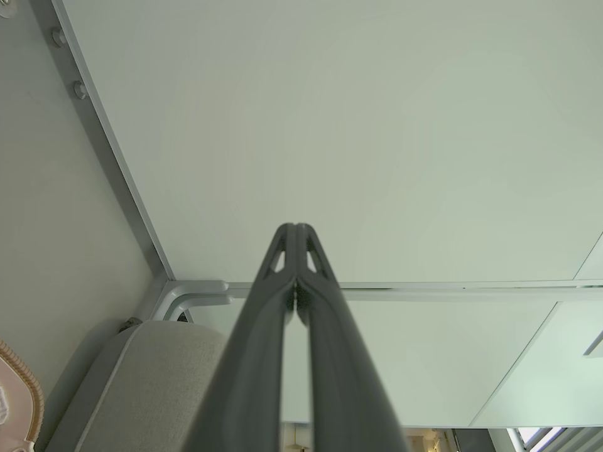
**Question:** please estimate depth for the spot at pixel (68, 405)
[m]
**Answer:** approximately 0.580 metres

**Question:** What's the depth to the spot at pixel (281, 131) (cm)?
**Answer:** approximately 61.9 centimetres

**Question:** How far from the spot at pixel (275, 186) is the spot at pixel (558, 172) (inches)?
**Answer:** approximately 22.1 inches

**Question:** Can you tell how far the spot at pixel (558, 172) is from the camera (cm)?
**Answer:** approximately 60.0 centimetres

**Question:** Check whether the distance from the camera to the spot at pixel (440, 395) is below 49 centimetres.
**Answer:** no

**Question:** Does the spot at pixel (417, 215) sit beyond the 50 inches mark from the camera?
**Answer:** no

